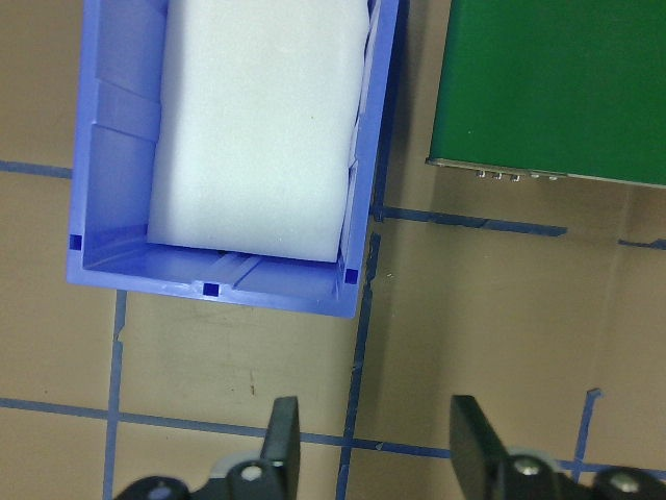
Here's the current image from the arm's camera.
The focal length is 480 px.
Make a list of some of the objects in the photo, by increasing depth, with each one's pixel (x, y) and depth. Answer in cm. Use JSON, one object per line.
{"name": "blue plastic bin", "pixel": [119, 113], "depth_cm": 35.1}
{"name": "green box", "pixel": [573, 88], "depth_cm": 37.9}
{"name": "white foam block", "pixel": [260, 98], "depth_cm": 41.9}

